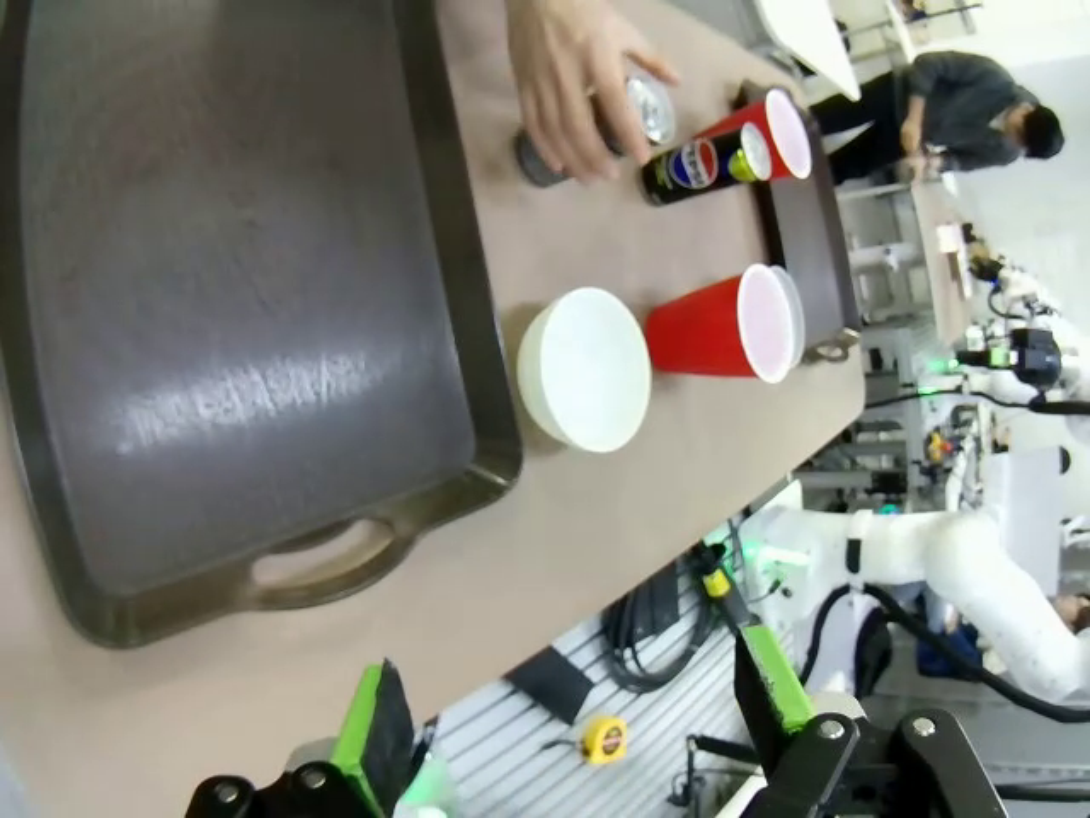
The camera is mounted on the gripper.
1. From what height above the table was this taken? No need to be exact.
317 mm
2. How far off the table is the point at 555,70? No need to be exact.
90 mm
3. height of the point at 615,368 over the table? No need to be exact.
43 mm
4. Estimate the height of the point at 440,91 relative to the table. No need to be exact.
20 mm
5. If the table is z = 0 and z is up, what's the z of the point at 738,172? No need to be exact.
102 mm
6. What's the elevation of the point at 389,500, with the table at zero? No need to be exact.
0 mm
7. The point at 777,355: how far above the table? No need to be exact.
102 mm
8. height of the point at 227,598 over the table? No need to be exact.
19 mm
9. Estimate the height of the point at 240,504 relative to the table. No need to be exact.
0 mm
